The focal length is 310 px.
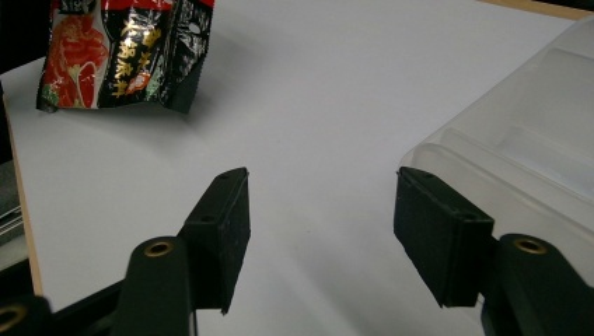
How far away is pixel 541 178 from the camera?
19.1 centimetres

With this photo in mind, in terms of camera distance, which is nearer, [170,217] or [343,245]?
[343,245]

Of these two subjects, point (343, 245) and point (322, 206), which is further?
point (322, 206)

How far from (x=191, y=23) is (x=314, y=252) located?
223mm

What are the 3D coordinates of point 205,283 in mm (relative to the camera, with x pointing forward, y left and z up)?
(72, 22, -27)

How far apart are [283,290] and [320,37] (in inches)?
11.62

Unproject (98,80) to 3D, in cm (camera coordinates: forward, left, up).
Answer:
(29.6, 19.4, 8.6)

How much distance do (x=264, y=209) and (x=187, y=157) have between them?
9.1cm

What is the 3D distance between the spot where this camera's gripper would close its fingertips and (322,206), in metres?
0.096

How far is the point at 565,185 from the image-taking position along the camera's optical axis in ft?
0.624

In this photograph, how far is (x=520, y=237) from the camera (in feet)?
0.222

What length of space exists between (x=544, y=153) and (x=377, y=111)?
0.120 m

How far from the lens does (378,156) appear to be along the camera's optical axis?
228 mm

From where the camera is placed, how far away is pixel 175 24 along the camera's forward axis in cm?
26.6

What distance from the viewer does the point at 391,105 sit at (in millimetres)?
263

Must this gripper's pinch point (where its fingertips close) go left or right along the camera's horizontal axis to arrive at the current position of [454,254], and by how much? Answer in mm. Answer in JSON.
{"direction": "right", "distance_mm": 27}

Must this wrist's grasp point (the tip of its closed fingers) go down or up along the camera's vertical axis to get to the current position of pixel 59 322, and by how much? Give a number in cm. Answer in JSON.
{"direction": "down", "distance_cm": 2.3}

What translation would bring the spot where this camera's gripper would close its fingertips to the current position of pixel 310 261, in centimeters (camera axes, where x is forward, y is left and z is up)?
(6.9, 0.1, -4.9)

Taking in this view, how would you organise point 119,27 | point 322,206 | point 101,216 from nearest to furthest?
point 322,206 → point 101,216 → point 119,27

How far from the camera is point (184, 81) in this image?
0.263 meters

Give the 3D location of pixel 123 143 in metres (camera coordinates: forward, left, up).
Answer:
(0.280, 0.159, 0.022)

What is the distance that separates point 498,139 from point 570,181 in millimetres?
49

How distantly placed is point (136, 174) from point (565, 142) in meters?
0.322

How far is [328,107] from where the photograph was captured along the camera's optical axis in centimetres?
27.3

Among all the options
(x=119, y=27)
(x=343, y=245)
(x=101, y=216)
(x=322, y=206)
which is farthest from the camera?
(x=119, y=27)

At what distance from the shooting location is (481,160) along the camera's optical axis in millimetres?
199

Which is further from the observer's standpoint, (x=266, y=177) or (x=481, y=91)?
(x=481, y=91)
